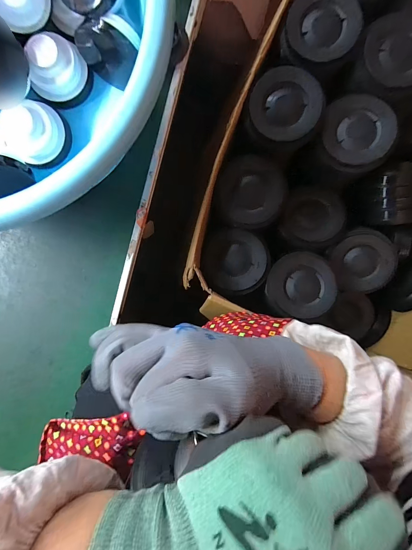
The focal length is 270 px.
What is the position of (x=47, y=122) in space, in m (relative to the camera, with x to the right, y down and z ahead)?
(-0.184, -0.176, 0.317)

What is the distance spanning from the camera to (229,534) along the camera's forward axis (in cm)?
13.0

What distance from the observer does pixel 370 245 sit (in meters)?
0.515

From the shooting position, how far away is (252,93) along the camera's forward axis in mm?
418

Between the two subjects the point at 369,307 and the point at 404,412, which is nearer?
the point at 404,412

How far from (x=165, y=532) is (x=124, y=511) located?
0.030m

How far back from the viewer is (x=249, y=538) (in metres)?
0.125

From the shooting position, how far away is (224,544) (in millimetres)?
128

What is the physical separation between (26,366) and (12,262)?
147 millimetres

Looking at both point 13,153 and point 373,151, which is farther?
point 373,151

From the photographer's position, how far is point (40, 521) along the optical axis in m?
0.158

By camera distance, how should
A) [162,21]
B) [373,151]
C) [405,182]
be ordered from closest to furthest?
1. [162,21]
2. [373,151]
3. [405,182]

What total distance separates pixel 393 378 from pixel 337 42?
1.546 feet

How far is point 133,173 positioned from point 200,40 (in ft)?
1.265

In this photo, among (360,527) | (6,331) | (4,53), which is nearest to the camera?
(360,527)

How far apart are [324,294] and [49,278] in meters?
0.431

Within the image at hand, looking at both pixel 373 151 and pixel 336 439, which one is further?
pixel 373 151

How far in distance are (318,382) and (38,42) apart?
44.2cm

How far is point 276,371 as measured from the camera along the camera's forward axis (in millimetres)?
208

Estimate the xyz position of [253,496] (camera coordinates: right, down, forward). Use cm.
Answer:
(2.3, 10.8, 13.3)

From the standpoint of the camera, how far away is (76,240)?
1.223ft

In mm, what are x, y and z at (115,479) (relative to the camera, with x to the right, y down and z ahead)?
(-71, 160, 213)

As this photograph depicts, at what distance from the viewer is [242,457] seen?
145 mm
